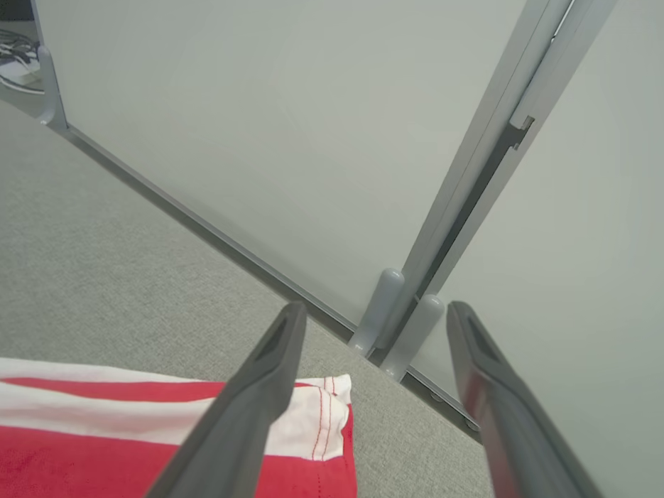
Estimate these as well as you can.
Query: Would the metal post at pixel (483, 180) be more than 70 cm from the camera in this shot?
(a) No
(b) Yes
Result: a
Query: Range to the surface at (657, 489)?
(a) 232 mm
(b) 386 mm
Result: b
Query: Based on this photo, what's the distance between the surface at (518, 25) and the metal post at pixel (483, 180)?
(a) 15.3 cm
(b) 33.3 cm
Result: a
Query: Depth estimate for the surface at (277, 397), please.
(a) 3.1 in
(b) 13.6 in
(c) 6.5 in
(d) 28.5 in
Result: a
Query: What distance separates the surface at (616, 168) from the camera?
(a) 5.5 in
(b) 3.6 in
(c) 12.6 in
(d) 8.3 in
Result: c
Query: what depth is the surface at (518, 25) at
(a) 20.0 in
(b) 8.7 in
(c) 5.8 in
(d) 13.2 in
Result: d
